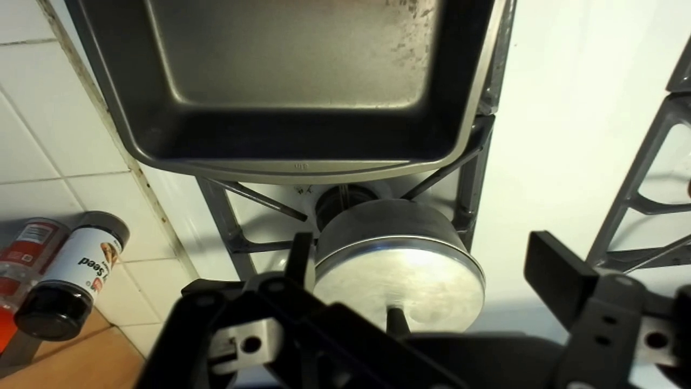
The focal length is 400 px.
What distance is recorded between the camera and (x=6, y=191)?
35.1 cm

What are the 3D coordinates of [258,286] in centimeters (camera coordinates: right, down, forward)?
(-2.6, 2.6, 11.5)

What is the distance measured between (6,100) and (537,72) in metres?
0.406

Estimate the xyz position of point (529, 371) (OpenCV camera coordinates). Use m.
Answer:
(0.039, 0.037, 0.085)

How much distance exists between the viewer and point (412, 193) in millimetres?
356

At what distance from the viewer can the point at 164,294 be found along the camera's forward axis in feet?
1.479

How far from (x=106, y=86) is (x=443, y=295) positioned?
0.916 feet

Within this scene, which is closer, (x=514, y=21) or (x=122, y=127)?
(x=122, y=127)

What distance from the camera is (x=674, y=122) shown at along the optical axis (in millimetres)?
344

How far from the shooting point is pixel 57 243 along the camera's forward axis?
0.361 metres

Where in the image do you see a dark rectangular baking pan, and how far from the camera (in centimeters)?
(303, 170), 26.8 centimeters

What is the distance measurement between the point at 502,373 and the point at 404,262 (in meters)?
0.220

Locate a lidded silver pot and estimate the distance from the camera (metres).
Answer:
(386, 224), 0.319 metres

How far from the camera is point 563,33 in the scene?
0.292m

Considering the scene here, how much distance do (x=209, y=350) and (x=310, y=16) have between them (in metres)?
0.230

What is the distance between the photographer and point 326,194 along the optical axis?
0.400m

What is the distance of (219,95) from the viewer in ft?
0.930

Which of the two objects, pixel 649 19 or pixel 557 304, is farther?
pixel 649 19

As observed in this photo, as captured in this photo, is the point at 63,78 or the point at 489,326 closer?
the point at 63,78
